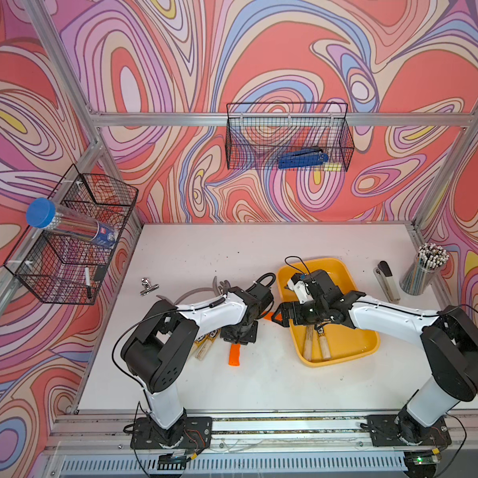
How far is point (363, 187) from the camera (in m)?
1.150
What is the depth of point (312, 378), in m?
0.840
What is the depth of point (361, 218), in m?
1.266
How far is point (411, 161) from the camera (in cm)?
105.5
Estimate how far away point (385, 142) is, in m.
1.006
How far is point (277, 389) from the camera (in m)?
0.831
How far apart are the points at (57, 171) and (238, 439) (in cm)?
84.0
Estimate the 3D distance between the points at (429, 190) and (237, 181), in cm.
75.8
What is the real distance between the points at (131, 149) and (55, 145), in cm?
25.0
